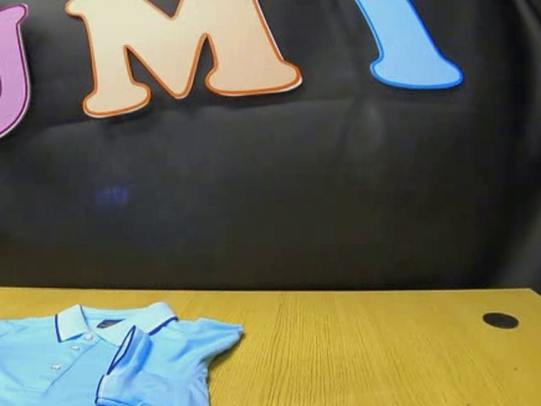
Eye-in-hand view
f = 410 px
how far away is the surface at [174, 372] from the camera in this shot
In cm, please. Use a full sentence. Along the camera's viewing axis, the surface at [174, 372] is 33.0 centimeters out.
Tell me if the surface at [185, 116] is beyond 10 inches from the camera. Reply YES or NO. YES.
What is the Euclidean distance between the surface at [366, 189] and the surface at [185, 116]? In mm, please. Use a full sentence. The straight-line distance between the surface at [366, 189] and the surface at [185, 116] is 310 millimeters.
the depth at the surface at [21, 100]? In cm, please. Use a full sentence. The distance between the lens and the surface at [21, 100] is 59.5 centimeters.
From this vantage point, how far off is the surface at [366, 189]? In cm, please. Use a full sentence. The distance between the lens and the surface at [366, 189] is 63.5 centimeters.
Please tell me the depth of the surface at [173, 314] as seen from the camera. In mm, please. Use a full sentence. Relative to the camera, the surface at [173, 314] sits at a depth of 491 millimeters.
